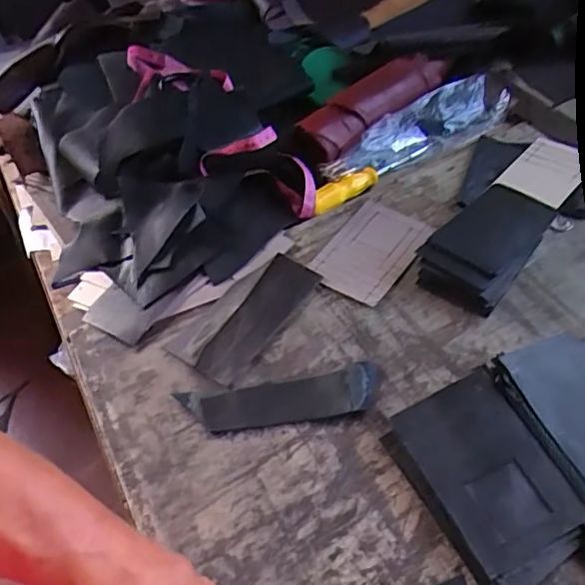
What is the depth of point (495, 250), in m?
0.571
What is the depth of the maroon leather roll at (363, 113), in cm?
78.2
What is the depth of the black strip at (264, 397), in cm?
50.4
